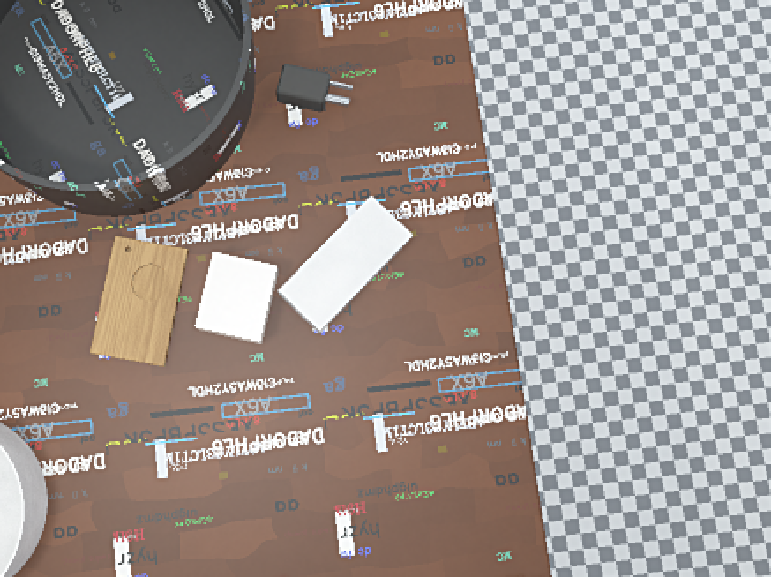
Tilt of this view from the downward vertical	8°
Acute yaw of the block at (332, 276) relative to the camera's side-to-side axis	47°
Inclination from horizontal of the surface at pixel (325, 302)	0°
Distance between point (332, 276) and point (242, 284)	6 centimetres
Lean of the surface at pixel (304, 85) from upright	89°
